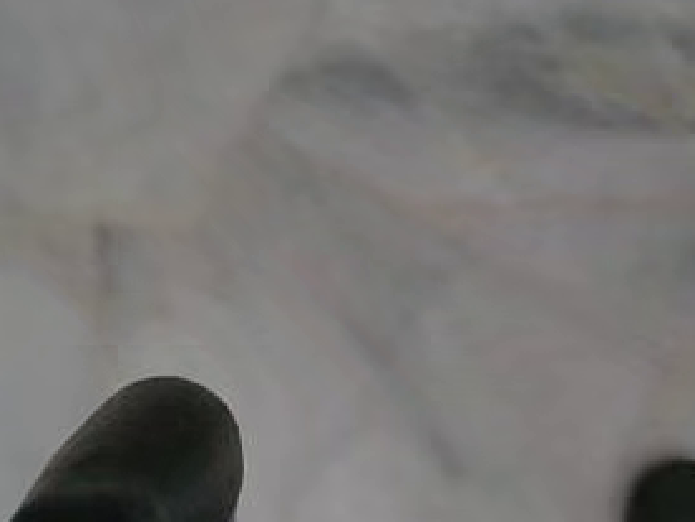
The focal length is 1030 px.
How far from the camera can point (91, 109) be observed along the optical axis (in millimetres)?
695

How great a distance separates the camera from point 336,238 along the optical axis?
65.1 centimetres

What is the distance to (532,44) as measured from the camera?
25.40 inches

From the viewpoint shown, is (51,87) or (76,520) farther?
(51,87)

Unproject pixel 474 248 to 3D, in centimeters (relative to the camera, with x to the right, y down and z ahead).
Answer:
(7.8, -0.7, 63.4)

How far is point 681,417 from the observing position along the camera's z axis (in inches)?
23.51

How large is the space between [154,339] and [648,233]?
0.32 meters

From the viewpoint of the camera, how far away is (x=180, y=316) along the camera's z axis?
664 mm

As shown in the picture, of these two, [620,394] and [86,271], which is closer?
[620,394]

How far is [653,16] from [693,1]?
2.6cm

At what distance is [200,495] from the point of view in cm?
8.7

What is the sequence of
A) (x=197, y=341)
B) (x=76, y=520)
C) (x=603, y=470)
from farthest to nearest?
(x=197, y=341), (x=603, y=470), (x=76, y=520)

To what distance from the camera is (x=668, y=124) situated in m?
0.62

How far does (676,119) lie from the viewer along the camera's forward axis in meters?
0.62

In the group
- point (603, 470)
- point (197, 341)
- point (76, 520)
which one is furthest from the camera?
point (197, 341)

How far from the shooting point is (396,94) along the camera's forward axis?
65.6 centimetres

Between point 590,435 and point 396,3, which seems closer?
point 590,435

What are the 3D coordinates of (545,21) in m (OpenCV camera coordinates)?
(0.122, -0.146, 0.646)

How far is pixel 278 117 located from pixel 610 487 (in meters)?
0.31

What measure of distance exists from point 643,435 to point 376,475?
0.541ft

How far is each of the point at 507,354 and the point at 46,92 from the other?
0.34m

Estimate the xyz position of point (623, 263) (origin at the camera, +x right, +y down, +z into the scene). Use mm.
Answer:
(167, 2, 616)

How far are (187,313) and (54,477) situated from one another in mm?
587
